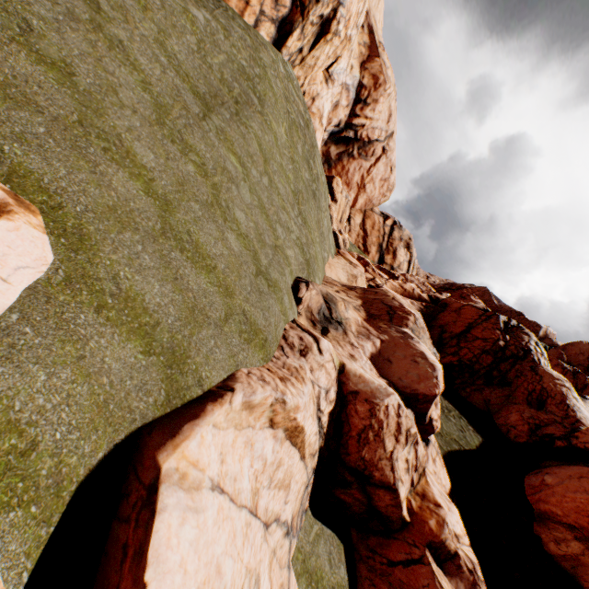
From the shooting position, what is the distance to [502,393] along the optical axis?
3156 centimetres

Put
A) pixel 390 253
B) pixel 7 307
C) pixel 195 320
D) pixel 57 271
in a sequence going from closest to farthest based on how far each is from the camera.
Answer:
1. pixel 7 307
2. pixel 57 271
3. pixel 195 320
4. pixel 390 253

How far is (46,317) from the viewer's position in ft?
16.1

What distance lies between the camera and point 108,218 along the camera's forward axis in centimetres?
675

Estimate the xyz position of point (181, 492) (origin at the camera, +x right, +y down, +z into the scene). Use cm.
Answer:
(-193, 339, 503)

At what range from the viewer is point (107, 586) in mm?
4355

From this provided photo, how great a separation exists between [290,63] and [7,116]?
91.3 feet

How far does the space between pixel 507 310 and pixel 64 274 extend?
81906 millimetres

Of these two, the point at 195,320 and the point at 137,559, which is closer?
the point at 137,559

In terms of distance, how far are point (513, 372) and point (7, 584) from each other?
40.4 m

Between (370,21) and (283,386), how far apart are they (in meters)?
51.5

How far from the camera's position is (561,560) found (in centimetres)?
1639

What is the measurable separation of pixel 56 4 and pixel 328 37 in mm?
25798

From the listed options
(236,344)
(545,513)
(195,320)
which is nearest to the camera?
(195,320)

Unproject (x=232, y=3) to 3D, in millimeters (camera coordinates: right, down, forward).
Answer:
(-4150, -19457, 19672)

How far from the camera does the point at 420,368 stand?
15.5 meters

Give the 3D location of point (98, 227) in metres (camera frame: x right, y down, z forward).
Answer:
(-4.30, -1.46, 6.45)

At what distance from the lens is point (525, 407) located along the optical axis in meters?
29.5

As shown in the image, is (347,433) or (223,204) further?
(347,433)

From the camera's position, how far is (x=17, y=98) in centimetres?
621

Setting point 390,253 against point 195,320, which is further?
point 390,253

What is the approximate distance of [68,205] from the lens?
6.10 metres

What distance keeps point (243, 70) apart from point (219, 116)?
20.7 feet
